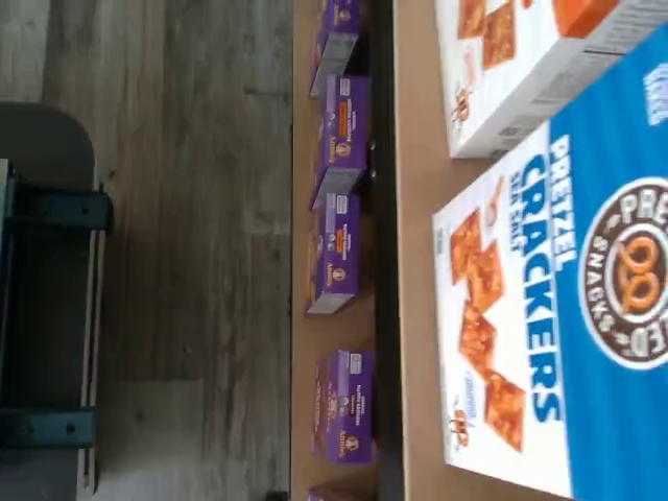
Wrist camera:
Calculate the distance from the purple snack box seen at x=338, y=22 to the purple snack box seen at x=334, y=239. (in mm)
319 mm
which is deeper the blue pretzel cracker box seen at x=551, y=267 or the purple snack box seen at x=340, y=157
the purple snack box
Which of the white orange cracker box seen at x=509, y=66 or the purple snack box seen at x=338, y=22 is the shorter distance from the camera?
the white orange cracker box
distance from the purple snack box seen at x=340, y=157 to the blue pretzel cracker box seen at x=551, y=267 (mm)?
645 mm
